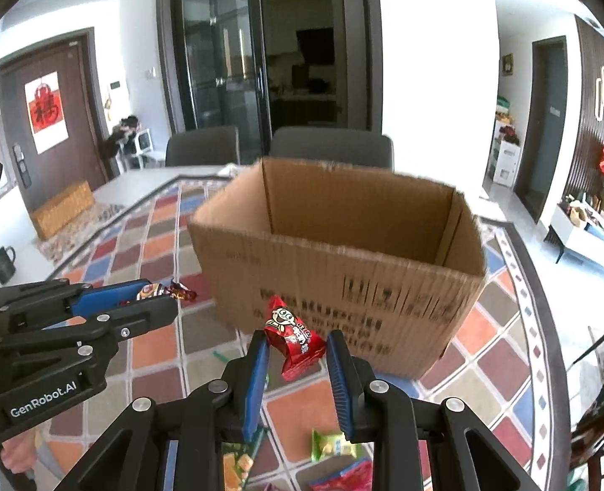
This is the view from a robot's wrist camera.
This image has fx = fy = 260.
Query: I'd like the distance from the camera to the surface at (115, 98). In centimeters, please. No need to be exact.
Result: 154
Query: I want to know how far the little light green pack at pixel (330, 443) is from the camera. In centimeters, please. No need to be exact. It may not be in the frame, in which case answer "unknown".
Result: 16
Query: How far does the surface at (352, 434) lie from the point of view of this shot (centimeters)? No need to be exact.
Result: 6
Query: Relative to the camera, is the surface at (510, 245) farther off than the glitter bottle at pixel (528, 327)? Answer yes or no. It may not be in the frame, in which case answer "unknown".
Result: unknown
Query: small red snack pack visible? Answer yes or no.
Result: Yes.
